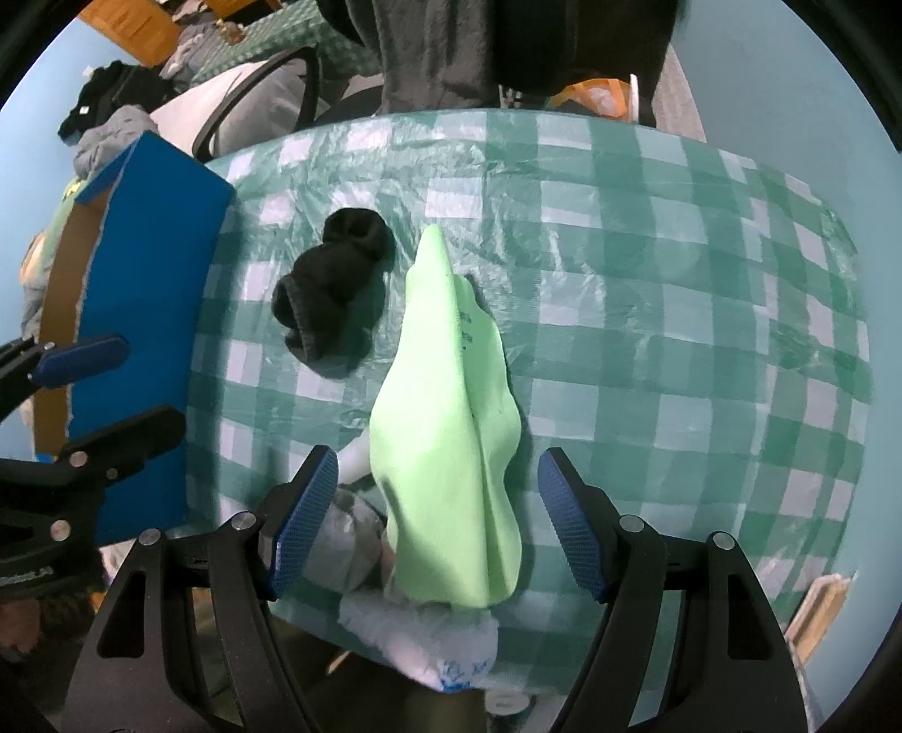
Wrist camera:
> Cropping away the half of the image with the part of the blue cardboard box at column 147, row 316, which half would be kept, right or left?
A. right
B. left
A
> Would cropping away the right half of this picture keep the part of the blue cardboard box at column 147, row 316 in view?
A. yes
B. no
A
